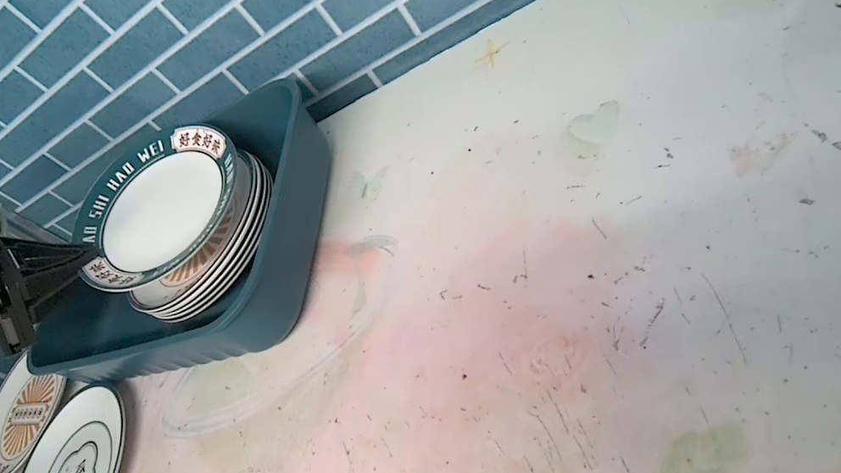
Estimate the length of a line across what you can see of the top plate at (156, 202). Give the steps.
True span ≈ 18.9 cm
Edges: (89, 284), (218, 130)
Span in the image = √((218 − 89)² + (284 − 130)²) = 201 px
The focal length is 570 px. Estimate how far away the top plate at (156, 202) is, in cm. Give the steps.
Depth = focal length × true span / span in the image = 570 × 18.9 / 201 = 53.6 cm
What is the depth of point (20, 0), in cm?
54.3
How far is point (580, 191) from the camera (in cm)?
37.6
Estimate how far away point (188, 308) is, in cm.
52.9
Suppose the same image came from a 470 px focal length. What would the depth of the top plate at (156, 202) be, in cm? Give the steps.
Depth = focal length × true span / span in the image = 470 × 18.9 / 201 = 44.2 cm
